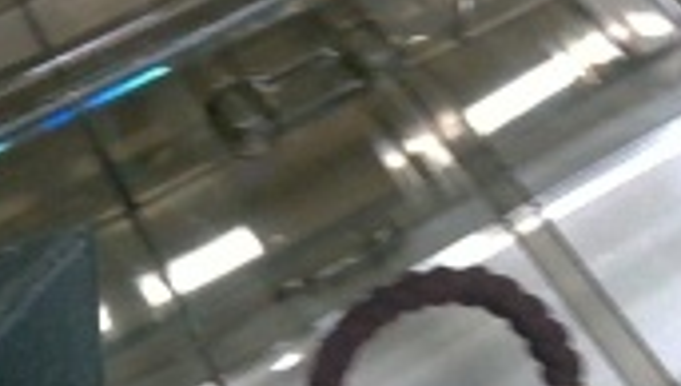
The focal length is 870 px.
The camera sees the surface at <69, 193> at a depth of 14.8cm.
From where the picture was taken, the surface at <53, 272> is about 8.6cm away.
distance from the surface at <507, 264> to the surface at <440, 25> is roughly 7.9cm
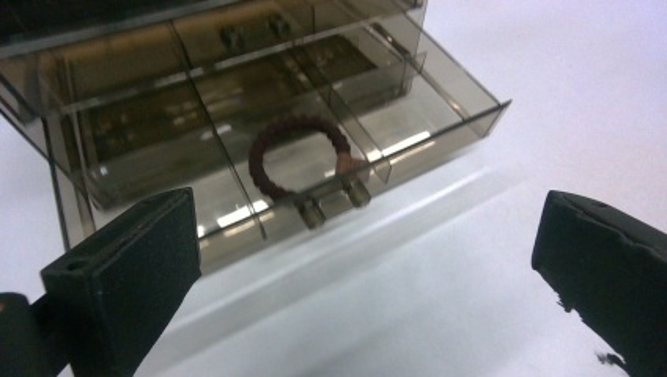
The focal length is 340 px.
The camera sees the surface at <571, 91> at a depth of 27.8cm.
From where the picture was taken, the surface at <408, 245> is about 19.3cm away.
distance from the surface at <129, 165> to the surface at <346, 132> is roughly 14.0cm
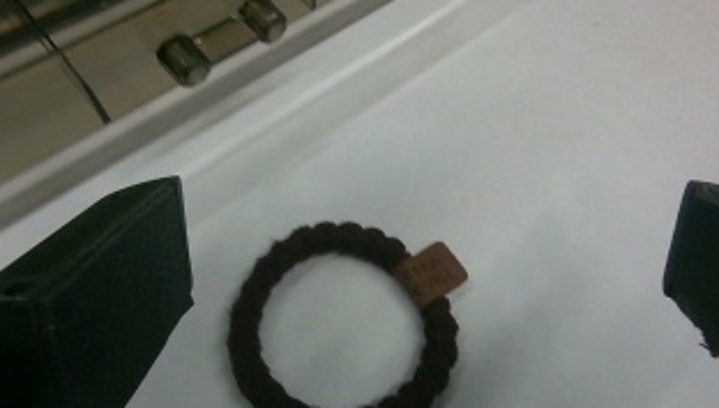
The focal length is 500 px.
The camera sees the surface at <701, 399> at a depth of 12.7cm.
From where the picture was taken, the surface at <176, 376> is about 12.8cm away.
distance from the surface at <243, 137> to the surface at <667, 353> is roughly 14.0cm
